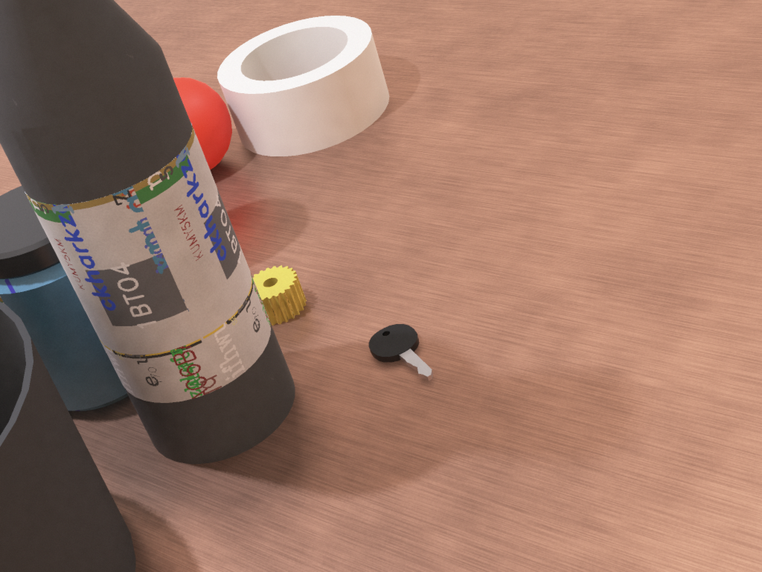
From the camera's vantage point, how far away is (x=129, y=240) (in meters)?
0.490

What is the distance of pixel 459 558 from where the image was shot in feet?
1.565

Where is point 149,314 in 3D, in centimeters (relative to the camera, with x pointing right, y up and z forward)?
(-10.0, -1.2, 51.2)

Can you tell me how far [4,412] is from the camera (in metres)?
0.562

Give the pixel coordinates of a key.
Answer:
(399, 348)

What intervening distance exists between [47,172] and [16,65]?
0.043 metres

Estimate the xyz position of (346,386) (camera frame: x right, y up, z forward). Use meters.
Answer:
(-0.017, -0.049, 0.583)

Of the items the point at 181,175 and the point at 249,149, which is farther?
the point at 249,149

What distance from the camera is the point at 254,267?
0.691m

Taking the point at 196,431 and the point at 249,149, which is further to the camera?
the point at 249,149

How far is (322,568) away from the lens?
19.35 inches

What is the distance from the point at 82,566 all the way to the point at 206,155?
0.363m

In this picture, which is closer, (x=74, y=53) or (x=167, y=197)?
(x=74, y=53)

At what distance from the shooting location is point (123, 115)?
1.527 feet

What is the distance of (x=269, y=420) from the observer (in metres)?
0.565

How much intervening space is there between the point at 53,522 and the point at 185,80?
1.305 ft

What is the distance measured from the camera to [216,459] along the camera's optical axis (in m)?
0.562

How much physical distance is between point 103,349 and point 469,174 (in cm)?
24.6
